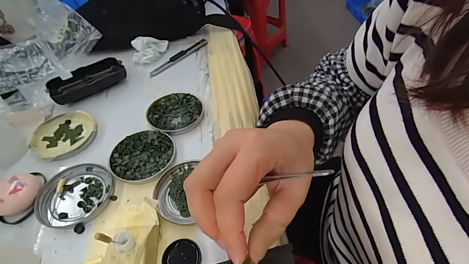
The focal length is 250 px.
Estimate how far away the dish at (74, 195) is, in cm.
29.0
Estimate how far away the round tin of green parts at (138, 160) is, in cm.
32.0
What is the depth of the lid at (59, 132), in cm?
34.6
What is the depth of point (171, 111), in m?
0.360
